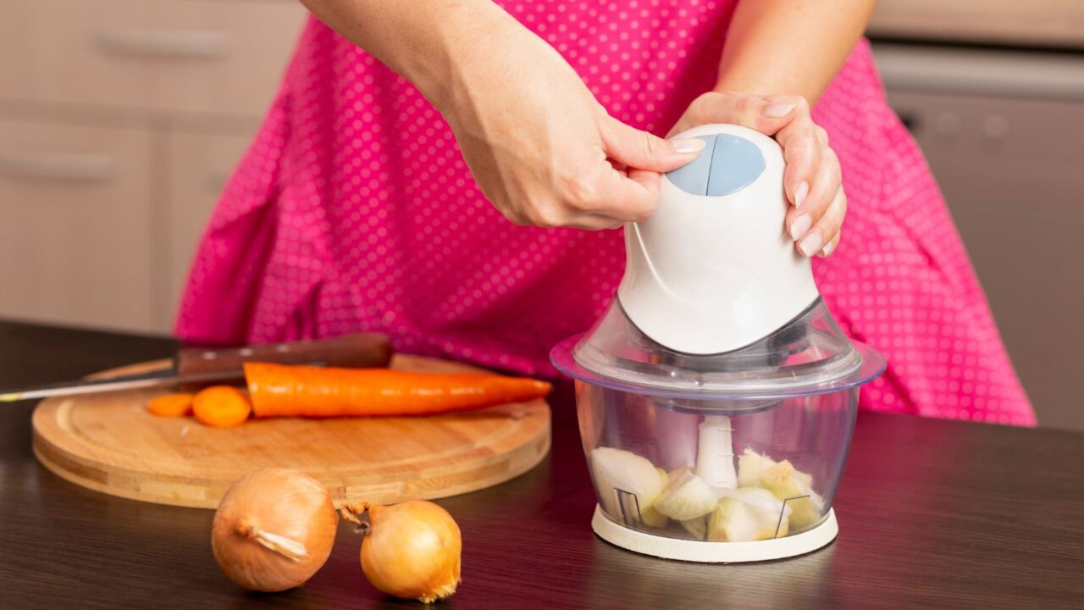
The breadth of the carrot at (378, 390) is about 2.9 cm.
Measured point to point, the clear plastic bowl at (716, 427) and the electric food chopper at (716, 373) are 3.5 cm apart.
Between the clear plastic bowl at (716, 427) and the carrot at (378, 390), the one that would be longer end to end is the carrot.
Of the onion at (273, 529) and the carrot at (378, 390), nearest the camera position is the onion.
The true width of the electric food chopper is 16.8 cm.
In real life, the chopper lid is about 17.0 cm long.
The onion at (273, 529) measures 6.4 cm across.
